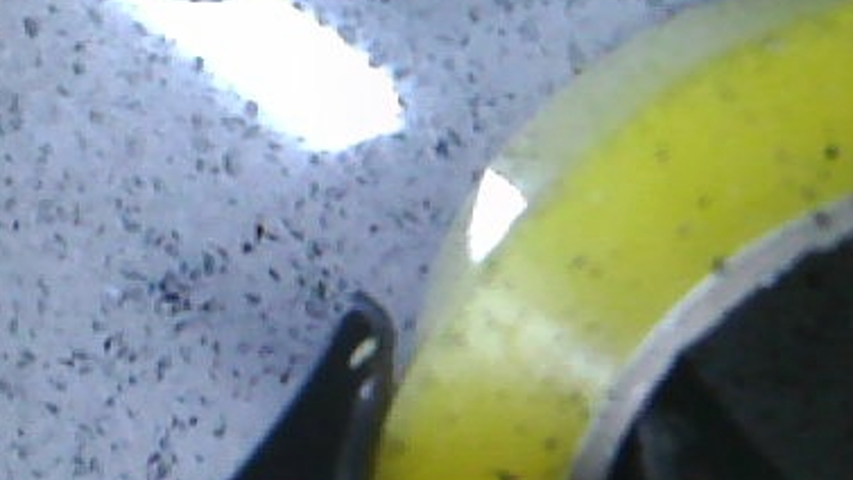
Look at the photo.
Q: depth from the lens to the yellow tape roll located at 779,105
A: 0.092 m
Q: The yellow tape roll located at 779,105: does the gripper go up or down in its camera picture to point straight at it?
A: Up
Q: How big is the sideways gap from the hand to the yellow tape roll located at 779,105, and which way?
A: 0.025 m to the right
